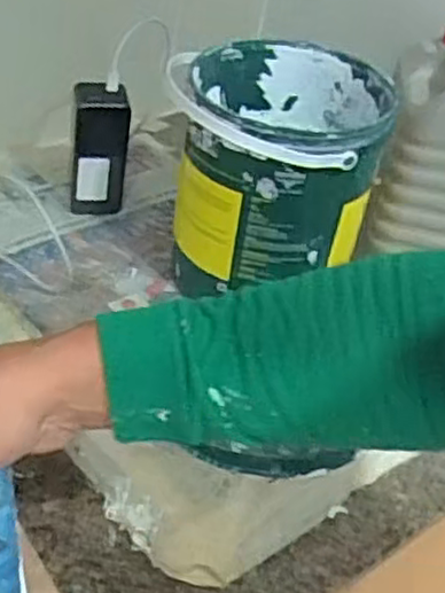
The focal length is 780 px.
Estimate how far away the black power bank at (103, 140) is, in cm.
79.7
